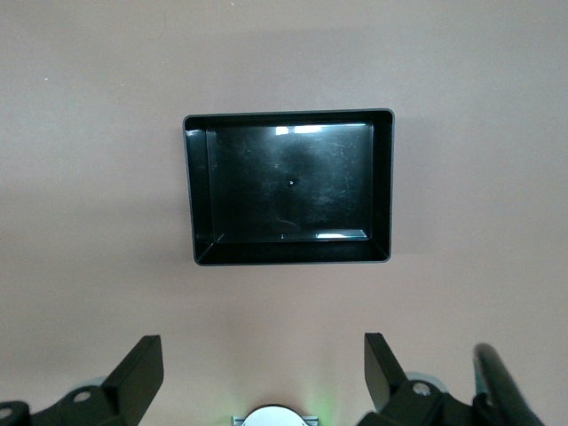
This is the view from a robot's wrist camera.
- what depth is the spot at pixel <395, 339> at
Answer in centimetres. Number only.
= 69.3
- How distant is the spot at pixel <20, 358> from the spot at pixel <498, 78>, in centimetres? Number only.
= 110.1
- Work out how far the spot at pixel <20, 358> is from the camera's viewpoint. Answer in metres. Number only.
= 0.740
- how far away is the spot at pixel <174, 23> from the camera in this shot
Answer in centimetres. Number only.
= 59.4
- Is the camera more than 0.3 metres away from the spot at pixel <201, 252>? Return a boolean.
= true
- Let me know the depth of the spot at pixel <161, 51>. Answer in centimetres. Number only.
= 60.4
